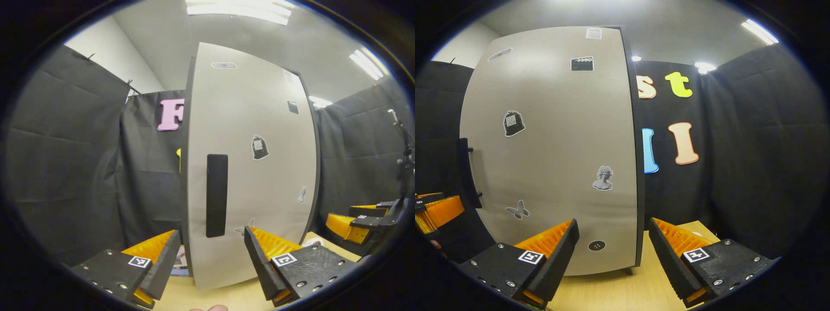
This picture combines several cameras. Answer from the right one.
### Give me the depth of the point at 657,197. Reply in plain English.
The depth is 84.1 centimetres.

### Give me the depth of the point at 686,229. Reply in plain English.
The depth is 66.0 centimetres.

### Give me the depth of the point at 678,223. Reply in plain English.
The depth is 82.5 centimetres.

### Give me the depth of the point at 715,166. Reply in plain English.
The depth is 83.1 centimetres.

